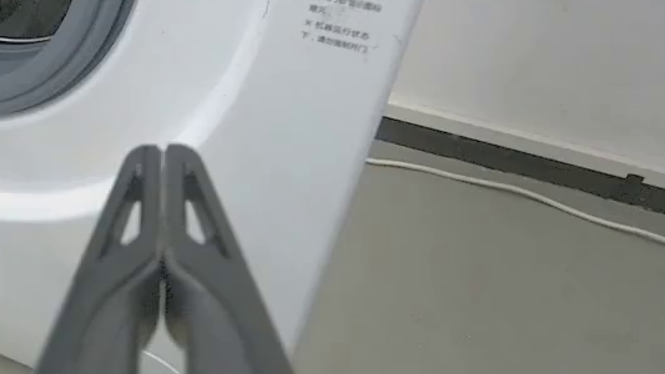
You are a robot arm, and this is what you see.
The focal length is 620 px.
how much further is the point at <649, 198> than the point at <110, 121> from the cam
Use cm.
About 59.7 cm.

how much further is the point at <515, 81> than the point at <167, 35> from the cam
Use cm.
About 57.5 cm.

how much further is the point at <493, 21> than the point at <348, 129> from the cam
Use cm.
About 52.8 cm.

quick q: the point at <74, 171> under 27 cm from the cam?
No.

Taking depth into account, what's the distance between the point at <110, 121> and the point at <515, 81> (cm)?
About 65.1 cm.

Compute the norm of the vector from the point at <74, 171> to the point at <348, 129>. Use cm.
About 19.7 cm.

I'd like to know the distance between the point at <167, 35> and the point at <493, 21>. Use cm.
About 61.0 cm.

